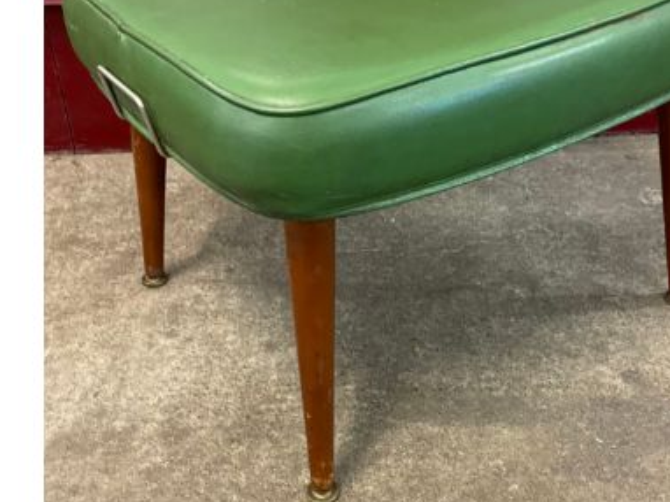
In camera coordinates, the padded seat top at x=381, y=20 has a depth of 106 cm.
